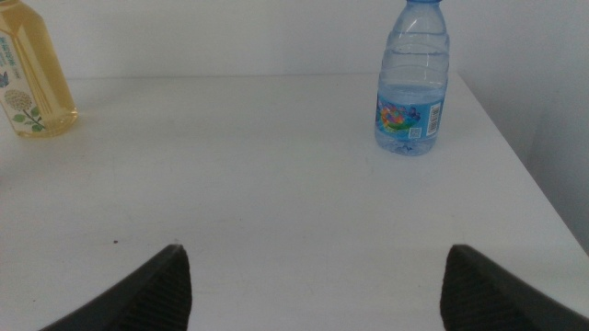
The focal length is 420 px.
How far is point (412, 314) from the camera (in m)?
0.283
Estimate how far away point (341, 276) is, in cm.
31.1
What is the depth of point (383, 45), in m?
0.592
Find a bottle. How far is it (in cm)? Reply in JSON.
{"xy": [414, 72], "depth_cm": 38.8}
